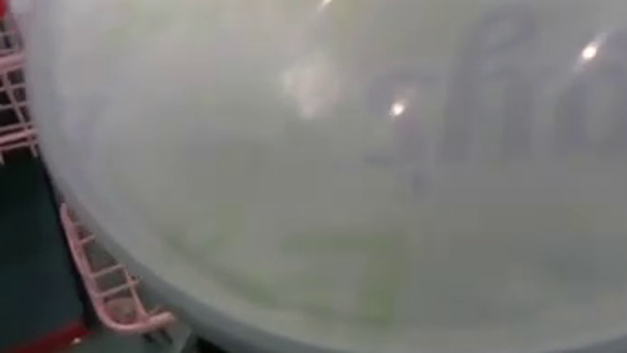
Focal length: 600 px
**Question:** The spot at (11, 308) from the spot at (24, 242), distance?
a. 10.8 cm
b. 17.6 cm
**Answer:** a. 10.8 cm

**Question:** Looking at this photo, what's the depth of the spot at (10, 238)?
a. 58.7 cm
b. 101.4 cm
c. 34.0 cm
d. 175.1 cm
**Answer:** b. 101.4 cm

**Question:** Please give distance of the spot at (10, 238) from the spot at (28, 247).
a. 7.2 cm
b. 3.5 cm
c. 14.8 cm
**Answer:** b. 3.5 cm

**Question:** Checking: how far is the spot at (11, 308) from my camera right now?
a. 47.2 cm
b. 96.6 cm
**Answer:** b. 96.6 cm

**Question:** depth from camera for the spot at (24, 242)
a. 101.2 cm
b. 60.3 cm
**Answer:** a. 101.2 cm

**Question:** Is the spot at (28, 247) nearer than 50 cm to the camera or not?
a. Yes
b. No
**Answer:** b. No

